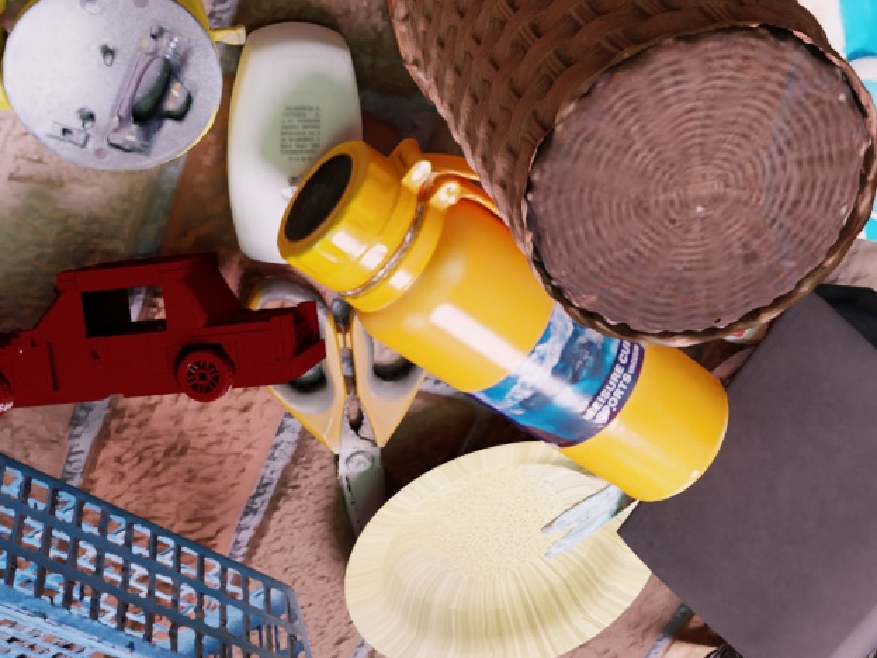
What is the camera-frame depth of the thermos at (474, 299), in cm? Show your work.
Edge pixels: (317, 160), (698, 479)
Actual size across the line of sight: about 23.1 cm
Size in the image = sqrt((698 - 317)^2 + (479 - 160)^2) = 497 px
Focal length: about 1290 px
Distance = focal length * actual size / size in the image = 1290 * 23.1 / 497 = 60.0 cm
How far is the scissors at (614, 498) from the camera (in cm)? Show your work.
Edge pixels: (548, 540), (748, 353)
Actual size across the line of sight: about 15.0 cm
Size in the image = sqrt((748 - 548)^2 + (540 - 353)^2) = 274 px
Distance = focal length * actual size / size in the image = 1290 * 15.0 / 274 = 70.6 cm
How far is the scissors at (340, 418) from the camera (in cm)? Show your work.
Edge pixels: (256, 283), (382, 503)
Actual size across the line of sight: about 13.6 cm
Size in the image = sqrt((382 - 256)^2 + (503 - 283)^2) = 254 px
Distance = focal length * actual size / size in the image = 1290 * 13.6 / 254 = 69.1 cm
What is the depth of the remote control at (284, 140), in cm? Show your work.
Edge pixels: (284, 22), (284, 264)
Actual size across the line of sight: about 10.9 cm
Size in the image = 264 - 22 = 242 px
Distance = focal length * actual size / size in the image = 1290 * 10.9 / 242 = 58.1 cm
